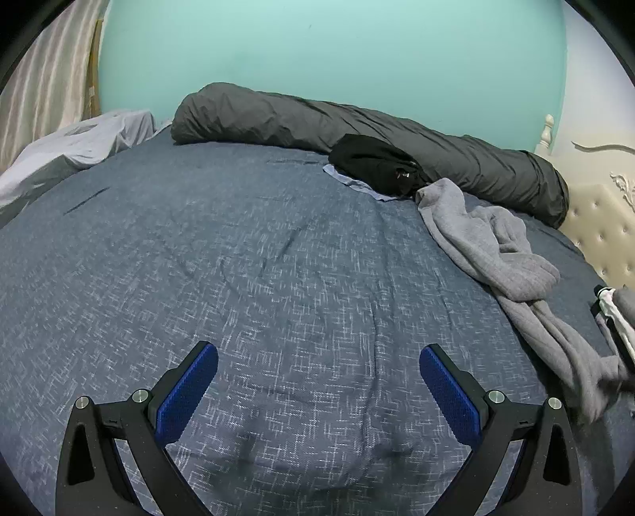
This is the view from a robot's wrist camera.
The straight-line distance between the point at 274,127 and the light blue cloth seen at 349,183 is 38.1 cm.
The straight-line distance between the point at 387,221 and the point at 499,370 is 35.3 cm.
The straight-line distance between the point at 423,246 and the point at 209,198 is 42.7 cm.
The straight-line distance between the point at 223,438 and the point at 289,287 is 18.6 cm.
